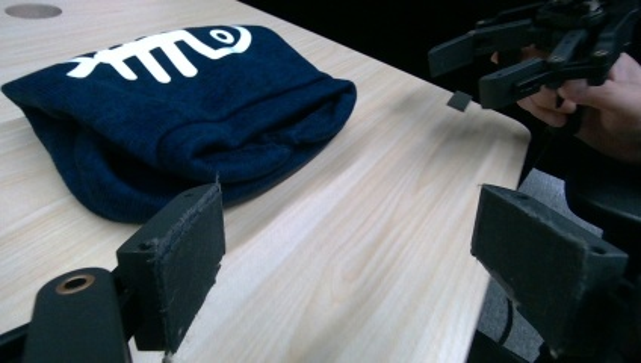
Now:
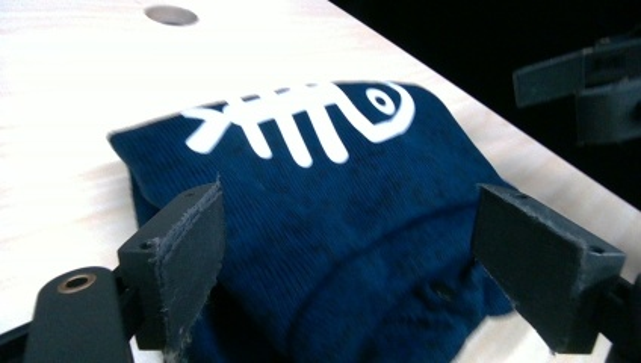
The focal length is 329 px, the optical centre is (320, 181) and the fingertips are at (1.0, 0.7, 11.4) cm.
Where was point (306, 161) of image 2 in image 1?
[165, 79]
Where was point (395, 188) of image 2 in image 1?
[234, 84]
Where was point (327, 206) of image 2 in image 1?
[187, 102]
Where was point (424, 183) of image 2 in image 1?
[255, 78]
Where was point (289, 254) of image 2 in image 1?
[154, 119]
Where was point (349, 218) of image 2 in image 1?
[204, 107]
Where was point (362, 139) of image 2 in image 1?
[206, 59]
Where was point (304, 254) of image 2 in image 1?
[166, 120]
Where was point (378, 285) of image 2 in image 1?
[224, 134]
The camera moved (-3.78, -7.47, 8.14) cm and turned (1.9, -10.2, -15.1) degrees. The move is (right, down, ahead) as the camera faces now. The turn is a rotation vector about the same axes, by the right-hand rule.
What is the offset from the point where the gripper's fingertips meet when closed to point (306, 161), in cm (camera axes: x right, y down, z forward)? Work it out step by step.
Same point in image 1: (165, 79)
Lens distortion: small
Without the rotation = (165, 79) rotated by (-1.9, 10.2, 15.1) degrees = (260, 69)
Parallax in y = 69 - 161 = -92 px
Pixels from centre = 69 - 181 = -112 px
Depth = (focal length * move down - pixels from centre * move ahead) / parallax = (329 * (-7.47) - (-112) * 8.14) / (-92) = (-2457.63 - (-911.68)) / (-92) = -1545.95 / (-92) = 16.8 cm
Right of the camera = (x - centre x) * depth / focal length = (306 - 320) * 16.8 / 329 = -0.7 cm
Down from the camera = (y - centre y) * depth / focal length = (161 - 181) * 16.8 / 329 = -1.0 cm
Offset = (right, down, depth) - fingertips = (-0.7, -1.0, 16.8) - (1.0, 0.7, 11.4) = (-1.7, -1.7, 5.4) cm
If I closed now, would that point be between the fingertips? no
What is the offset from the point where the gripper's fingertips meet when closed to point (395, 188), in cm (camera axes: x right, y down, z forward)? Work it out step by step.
Same point in image 1: (234, 84)
Lens distortion: small
Without the rotation = (234, 84) rotated by (-1.9, 10.2, 15.1) degrees = (320, 87)
Parallax in y = 87 - 188 = -101 px
Pixels from centre = 87 - 181 = -94 px
Depth = (focal length * move down - pixels from centre * move ahead) / parallax = (329 * (-7.47) - (-94) * 8.14) / (-101) = (-2457.63 - (-765.16)) / (-101) = -1692.47 / (-101) = 16.8 cm
Right of the camera = (x - centre x) * depth / focal length = (395 - 320) * 16.8 / 329 = 3.8 cm
Down from the camera = (y - centre y) * depth / focal length = (188 - 181) * 16.8 / 329 = 0.4 cm
Offset = (right, down, depth) - fingertips = (3.8, 0.4, 16.8) - (1.0, 0.7, 11.4) = (2.8, -0.3, 5.4) cm
If I closed now, would that point be between the fingertips? no
